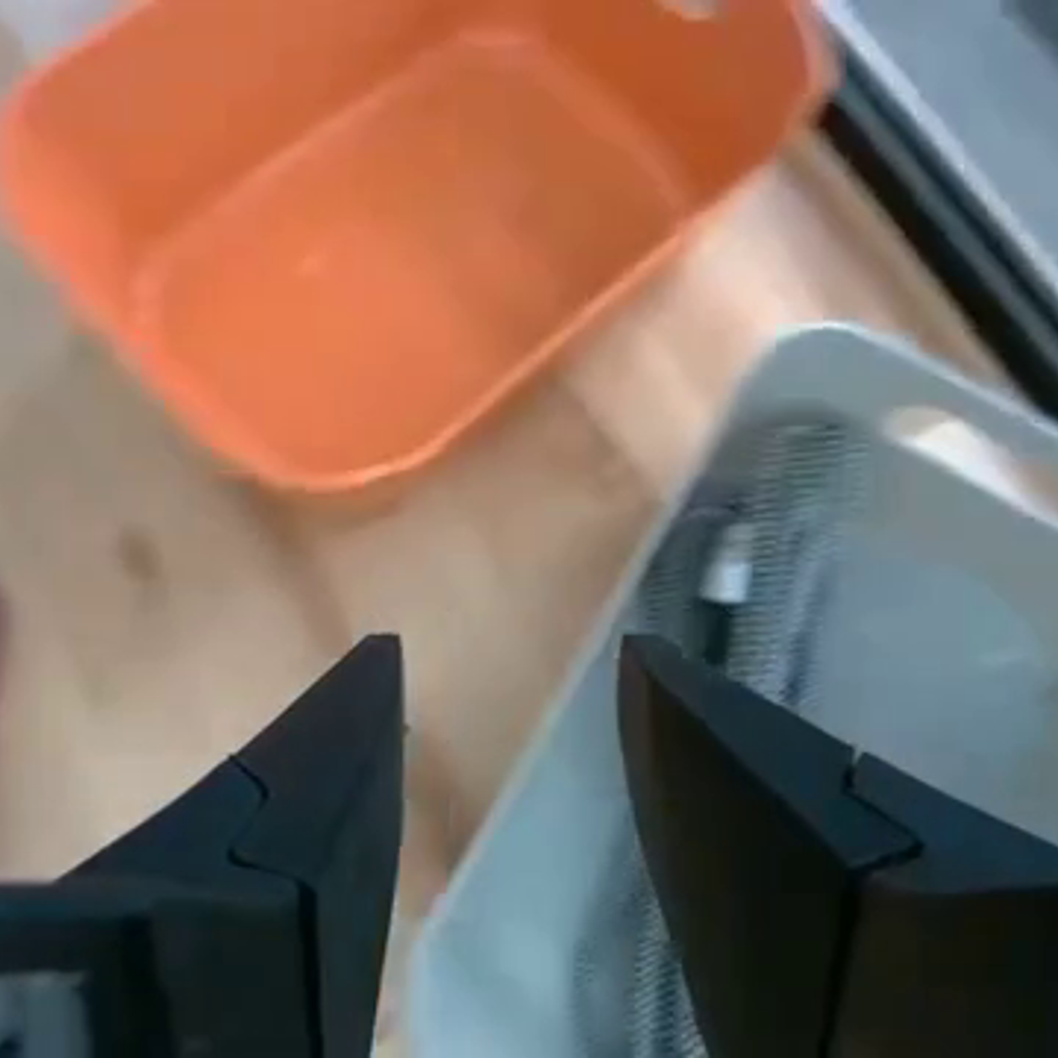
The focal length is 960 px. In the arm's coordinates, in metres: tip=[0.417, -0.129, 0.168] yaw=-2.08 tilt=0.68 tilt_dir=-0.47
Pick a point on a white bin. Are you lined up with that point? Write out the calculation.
White bin: pixel (918, 739)
Spot straight below the gripper: (496, 781)
Error right in the picture ≈ 0.123 m
Error up in the picture ≈ 0.012 m
Picture right, in the arm's axes = (cos(yaw), sin(yaw)) = (cos(-2.08), sin(-2.08)) = (-0.487, -0.873)
Picture up, in the arm's axes = (-sin(yaw), cos(yaw)) = (0.873, -0.487)
Move = error right × picture right + error up × picture up = 0.123 × (-0.487, -0.873) + 0.012 × (0.873, -0.487) = (-0.049, -0.113) m
Target = tip + move = (0.417, -0.129) + (-0.049, -0.113) = (0.368, -0.242) m
Length of the move = √((-0.049)² + (-0.113)²) = 0.123 m
Lined up (within 0.02 m)? 0.123 ≥ 0.02, so no
